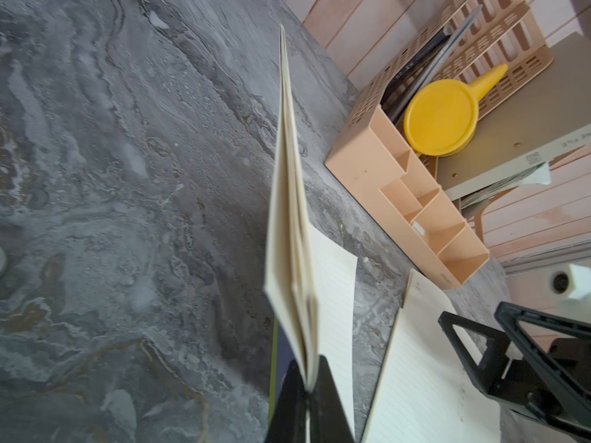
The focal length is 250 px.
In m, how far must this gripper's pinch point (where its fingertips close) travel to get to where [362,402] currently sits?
0.241

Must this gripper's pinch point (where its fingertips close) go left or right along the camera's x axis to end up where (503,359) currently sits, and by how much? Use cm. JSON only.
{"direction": "right", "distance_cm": 21.4}

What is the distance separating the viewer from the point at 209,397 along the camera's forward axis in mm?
196

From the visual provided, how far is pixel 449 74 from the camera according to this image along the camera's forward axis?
1.427ft

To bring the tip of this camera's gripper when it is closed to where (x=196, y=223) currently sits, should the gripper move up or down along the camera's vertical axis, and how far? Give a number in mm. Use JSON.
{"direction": "up", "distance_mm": 50}

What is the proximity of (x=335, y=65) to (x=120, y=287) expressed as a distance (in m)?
0.536

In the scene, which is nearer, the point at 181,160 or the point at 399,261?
the point at 181,160

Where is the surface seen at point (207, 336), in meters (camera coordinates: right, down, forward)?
(-0.073, 0.090, 0.210)

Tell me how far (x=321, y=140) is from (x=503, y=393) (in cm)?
36.8

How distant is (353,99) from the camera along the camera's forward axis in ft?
1.721

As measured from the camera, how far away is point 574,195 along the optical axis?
0.578 m

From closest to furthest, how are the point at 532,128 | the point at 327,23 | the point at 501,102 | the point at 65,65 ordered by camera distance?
the point at 65,65 < the point at 532,128 < the point at 501,102 < the point at 327,23

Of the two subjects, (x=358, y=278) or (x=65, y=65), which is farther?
(x=358, y=278)

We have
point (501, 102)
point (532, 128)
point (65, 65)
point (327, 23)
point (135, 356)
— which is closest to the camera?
point (135, 356)

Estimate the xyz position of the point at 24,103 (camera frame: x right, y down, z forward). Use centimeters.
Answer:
(-20.1, -8.2, 19.6)

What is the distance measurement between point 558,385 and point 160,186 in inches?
13.24

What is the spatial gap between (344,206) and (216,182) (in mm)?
195

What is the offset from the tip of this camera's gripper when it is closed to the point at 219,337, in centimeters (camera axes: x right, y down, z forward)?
(-7.0, 4.1, 12.1)

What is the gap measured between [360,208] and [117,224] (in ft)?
1.040

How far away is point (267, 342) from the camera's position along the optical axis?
0.237 meters

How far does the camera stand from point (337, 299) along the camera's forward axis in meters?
0.306

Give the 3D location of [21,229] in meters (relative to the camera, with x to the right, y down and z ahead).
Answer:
(-0.179, 0.005, 0.171)

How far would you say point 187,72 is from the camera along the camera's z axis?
0.294m

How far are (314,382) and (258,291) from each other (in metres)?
0.180

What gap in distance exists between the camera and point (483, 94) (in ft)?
1.152

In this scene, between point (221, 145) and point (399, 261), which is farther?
point (399, 261)

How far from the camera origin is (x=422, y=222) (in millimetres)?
438
